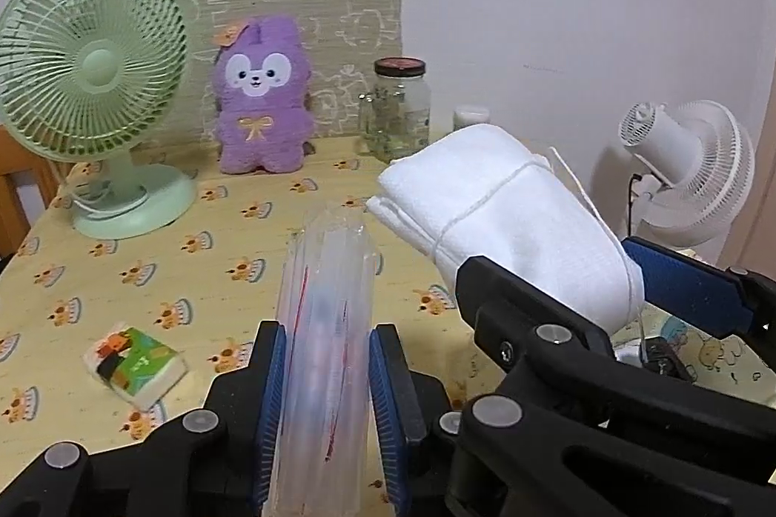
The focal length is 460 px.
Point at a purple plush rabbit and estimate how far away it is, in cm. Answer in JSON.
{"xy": [262, 75], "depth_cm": 59.7}
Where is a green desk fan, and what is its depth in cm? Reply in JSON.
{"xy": [88, 45], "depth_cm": 36.3}
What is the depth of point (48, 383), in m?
0.321
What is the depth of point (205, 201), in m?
0.582
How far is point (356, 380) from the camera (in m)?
0.111
